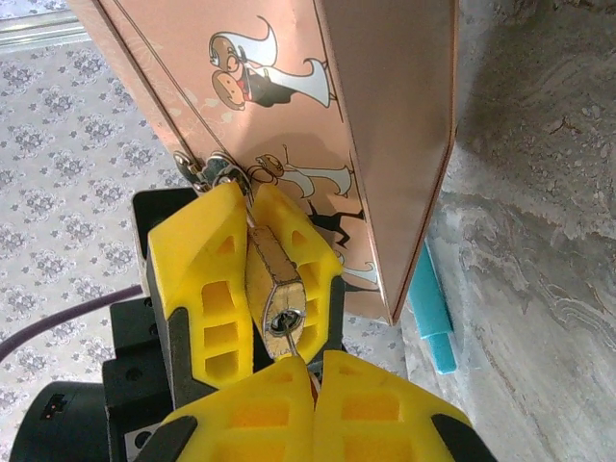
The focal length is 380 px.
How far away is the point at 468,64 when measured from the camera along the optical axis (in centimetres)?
25.8

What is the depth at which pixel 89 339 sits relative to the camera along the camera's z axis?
2.261 feet

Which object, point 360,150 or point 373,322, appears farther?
point 373,322

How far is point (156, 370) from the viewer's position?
0.480ft

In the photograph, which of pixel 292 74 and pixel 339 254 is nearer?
pixel 292 74

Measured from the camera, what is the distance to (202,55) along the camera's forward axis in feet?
0.347

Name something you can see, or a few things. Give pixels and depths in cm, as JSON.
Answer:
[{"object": "pink illustrated box", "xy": [318, 106], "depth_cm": 10.5}, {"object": "key", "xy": [295, 339], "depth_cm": 10.9}, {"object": "small brass padlock", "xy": [274, 274], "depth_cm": 9.8}]

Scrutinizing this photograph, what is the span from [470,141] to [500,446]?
0.795 ft

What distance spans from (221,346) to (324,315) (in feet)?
0.117

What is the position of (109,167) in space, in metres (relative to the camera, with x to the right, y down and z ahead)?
(-0.364, -0.116, 0.679)

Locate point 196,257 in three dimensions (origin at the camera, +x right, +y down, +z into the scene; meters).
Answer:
(-0.031, 0.007, 0.104)

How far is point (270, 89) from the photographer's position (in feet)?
0.347

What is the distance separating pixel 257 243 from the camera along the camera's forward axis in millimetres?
107

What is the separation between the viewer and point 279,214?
11.5 centimetres

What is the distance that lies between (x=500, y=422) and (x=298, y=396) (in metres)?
0.293

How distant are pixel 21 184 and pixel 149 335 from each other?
0.709 meters

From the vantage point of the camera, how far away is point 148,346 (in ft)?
0.501
